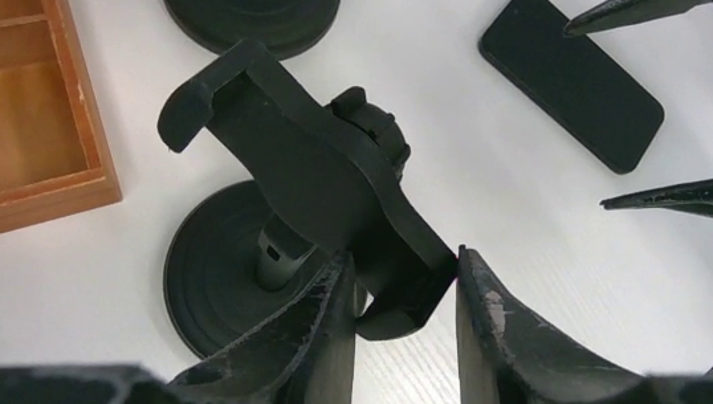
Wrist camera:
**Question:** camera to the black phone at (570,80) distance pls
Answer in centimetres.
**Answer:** About 40 centimetres

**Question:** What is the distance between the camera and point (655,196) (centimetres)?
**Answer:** About 24 centimetres

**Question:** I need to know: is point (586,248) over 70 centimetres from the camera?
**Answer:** No

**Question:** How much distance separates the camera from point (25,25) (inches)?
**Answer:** About 12 inches

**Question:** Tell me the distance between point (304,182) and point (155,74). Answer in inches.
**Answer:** About 9 inches

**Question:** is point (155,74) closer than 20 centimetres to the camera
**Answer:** No

